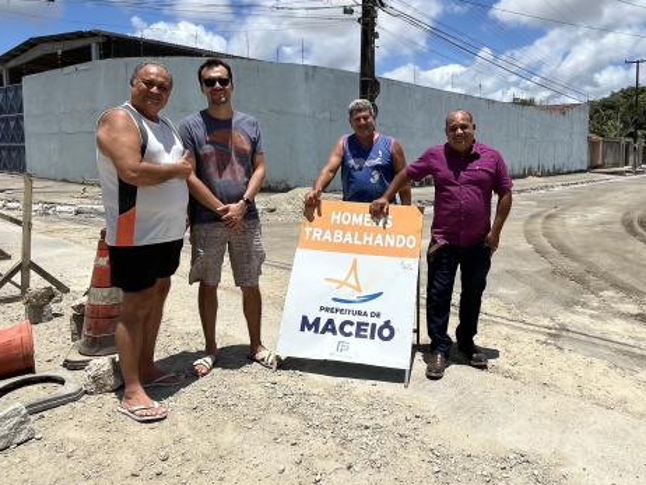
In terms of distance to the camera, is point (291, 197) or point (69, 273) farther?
point (291, 197)

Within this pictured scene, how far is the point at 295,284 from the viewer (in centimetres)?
387

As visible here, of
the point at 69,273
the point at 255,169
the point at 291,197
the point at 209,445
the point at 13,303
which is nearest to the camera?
the point at 209,445

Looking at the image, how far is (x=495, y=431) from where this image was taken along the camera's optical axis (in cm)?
293

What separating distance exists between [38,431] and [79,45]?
23.9 m

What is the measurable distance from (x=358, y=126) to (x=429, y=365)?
172cm

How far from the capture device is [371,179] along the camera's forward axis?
3884mm

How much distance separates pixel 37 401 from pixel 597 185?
84.8 ft

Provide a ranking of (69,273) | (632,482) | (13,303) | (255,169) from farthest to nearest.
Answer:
(69,273), (13,303), (255,169), (632,482)

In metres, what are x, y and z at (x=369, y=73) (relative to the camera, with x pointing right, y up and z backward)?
(1.22, 4.32, -13.26)

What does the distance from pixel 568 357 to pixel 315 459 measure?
2242 mm

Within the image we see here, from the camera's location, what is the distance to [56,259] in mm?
7493

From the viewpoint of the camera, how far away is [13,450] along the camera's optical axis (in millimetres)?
2935

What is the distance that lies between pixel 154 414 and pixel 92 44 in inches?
906

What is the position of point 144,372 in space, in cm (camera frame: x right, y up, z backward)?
(-105, -77, -357)

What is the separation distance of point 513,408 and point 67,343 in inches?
127

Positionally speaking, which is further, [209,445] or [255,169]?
[255,169]

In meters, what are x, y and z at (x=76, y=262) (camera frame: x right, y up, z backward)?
(-3.03, -0.19, -7.31)

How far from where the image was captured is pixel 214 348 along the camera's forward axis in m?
3.83

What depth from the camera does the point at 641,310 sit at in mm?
5114

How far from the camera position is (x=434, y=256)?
368 centimetres

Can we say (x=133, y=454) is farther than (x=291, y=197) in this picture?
No

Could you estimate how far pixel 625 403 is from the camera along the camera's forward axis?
3.23 m
